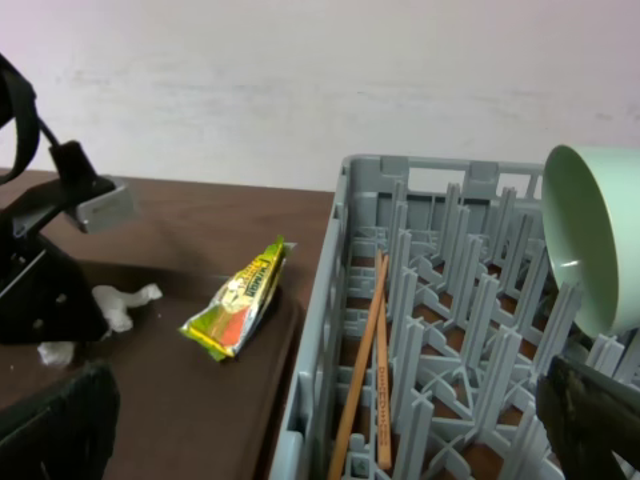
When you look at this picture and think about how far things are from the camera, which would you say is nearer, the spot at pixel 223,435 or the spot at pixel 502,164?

the spot at pixel 223,435

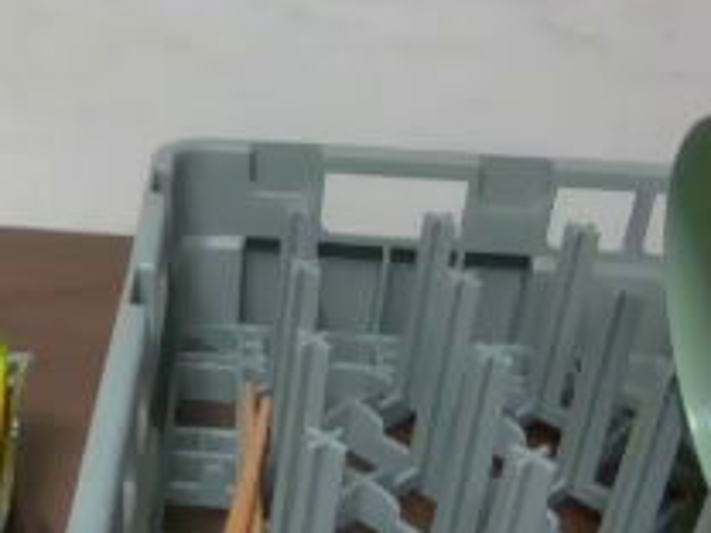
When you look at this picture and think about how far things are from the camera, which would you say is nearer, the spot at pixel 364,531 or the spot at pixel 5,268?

the spot at pixel 364,531

